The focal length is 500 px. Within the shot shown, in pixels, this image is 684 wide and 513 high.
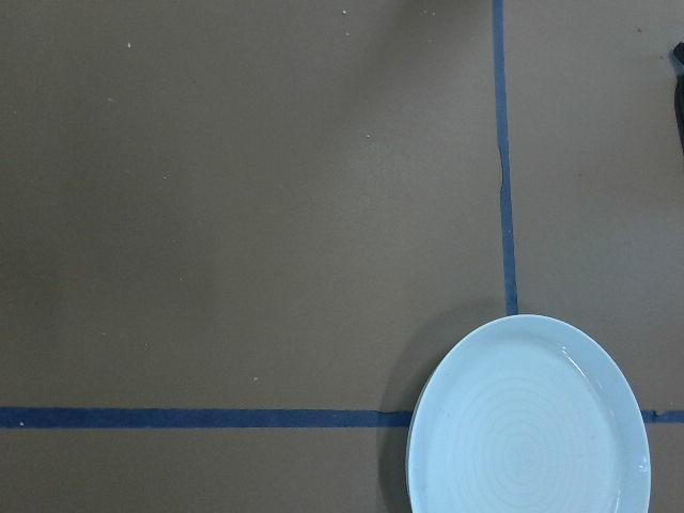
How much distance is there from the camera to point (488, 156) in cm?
36.8

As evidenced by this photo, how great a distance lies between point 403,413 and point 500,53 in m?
0.285

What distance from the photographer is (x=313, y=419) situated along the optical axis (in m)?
0.286

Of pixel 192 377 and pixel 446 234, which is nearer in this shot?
pixel 192 377

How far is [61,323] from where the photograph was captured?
0.253 meters

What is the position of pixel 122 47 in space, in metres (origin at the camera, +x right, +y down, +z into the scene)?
(-0.129, -0.124, 0.291)

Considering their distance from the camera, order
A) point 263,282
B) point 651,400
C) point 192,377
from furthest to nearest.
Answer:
point 651,400
point 263,282
point 192,377

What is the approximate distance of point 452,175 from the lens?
35.3 centimetres

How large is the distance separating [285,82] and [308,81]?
0.051 ft

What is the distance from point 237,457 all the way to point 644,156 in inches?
15.93

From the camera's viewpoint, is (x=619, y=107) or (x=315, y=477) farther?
(x=619, y=107)

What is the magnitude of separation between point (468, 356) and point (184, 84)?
0.243 m

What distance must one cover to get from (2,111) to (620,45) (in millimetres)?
481

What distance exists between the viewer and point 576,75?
41.7 centimetres

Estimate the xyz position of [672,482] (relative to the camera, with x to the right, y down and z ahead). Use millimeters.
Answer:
(247, 167, 369)

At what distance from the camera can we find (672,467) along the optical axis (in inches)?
14.63

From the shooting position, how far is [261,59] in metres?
0.320

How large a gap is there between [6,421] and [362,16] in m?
0.327

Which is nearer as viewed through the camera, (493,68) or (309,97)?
(309,97)

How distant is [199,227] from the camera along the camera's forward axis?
0.938 ft

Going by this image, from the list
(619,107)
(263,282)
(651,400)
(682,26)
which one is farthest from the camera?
(682,26)

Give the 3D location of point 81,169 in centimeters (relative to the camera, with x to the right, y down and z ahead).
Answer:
(-14.2, -4.9, 27.1)

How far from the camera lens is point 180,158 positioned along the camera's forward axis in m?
0.290
